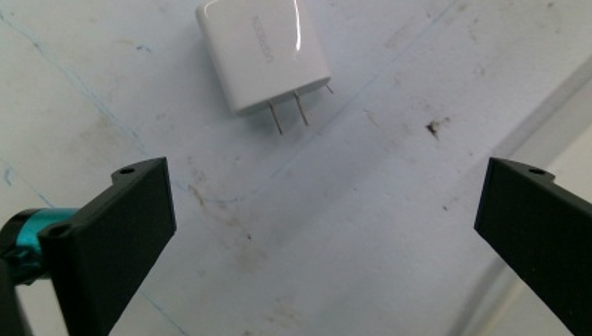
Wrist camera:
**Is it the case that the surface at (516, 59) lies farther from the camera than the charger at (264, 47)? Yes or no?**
Yes

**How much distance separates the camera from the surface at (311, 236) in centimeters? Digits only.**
16.7

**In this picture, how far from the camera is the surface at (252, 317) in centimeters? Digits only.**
16.7

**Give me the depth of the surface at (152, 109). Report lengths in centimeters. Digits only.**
16.0

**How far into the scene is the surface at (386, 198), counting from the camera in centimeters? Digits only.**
16.9

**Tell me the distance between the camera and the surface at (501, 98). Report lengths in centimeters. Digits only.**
17.0

